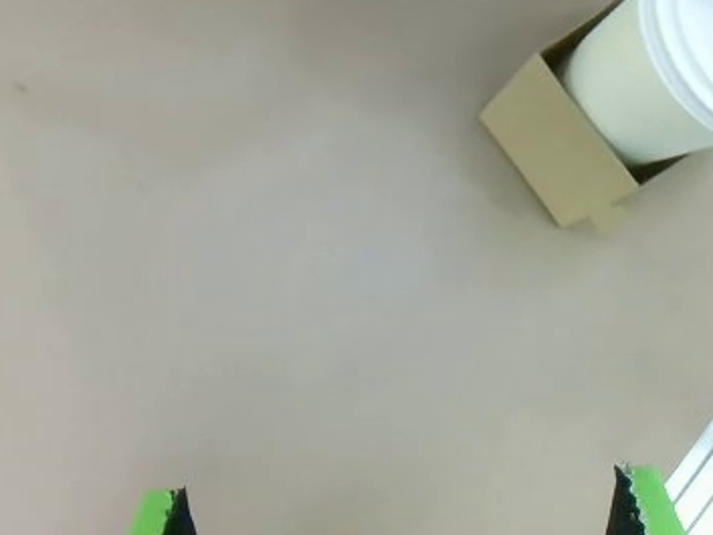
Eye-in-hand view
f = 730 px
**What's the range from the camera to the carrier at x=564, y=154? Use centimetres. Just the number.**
36.0

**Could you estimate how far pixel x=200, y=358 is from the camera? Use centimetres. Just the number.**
37.5

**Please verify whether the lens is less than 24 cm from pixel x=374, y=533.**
No.

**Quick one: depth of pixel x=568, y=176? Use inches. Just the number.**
14.6

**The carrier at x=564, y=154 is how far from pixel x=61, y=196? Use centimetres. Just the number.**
26.5

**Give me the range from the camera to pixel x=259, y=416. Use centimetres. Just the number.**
37.6

